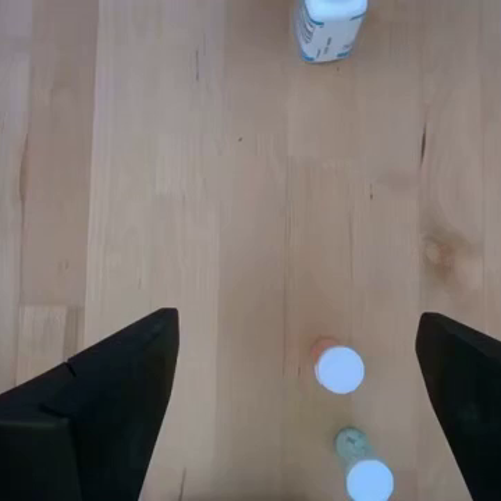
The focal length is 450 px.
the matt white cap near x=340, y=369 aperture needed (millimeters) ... 27
